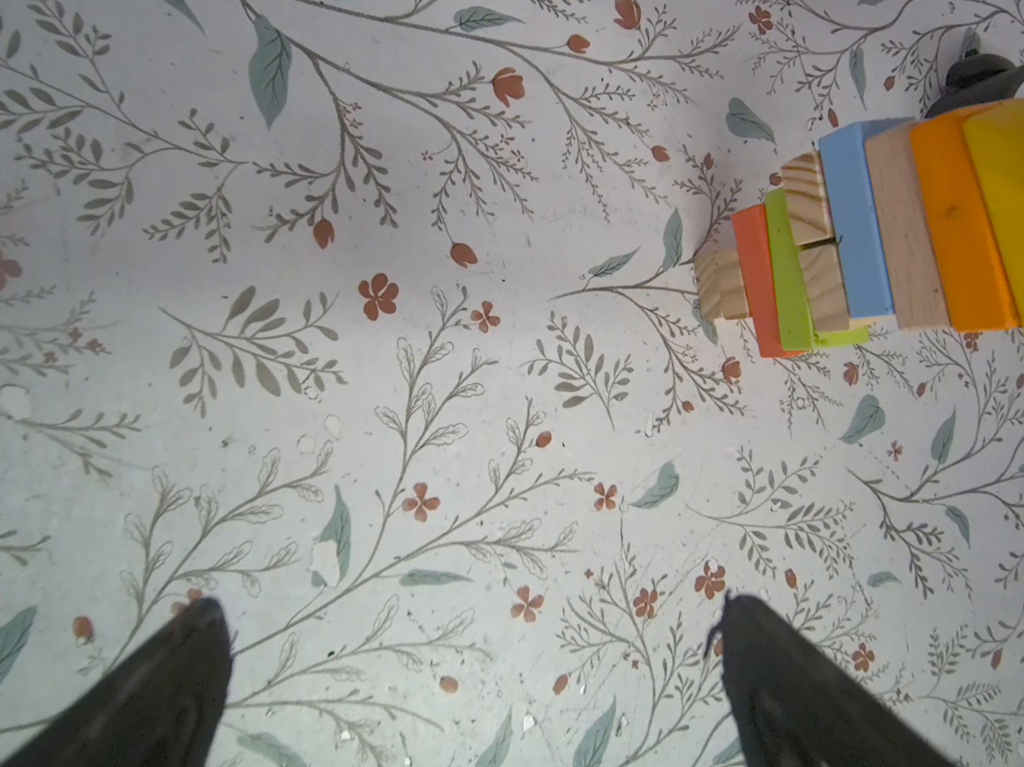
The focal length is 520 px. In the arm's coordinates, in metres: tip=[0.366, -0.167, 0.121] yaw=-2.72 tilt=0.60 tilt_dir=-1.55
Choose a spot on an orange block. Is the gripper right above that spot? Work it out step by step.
Orange block: pixel (973, 277)
Spot straight below the gripper: (398, 490)
Offset right in the image ~ 0.147 m
Offset up in the image ~ 0.068 m
Image right, in the arm's axes = (cos(yaw), sin(yaw)) = (cos(-2.72), sin(-2.72)) = (-0.912, -0.409)
Image up, in the arm's axes = (-sin(yaw), cos(yaw)) = (0.409, -0.912)
Move = offset right * image right + offset up * image up = 0.147 * (-0.912, -0.409) + 0.068 * (0.409, -0.912) = (-0.106, -0.122) m
Goal = tip + move = (0.366, -0.167) + (-0.106, -0.122) = (0.260, -0.289) m
Length of the move = sqrt((-0.106)**2 + (-0.122)**2) = 0.162 m
Lined up (within 0.02 m)? 0.162 >= 0.02, so no
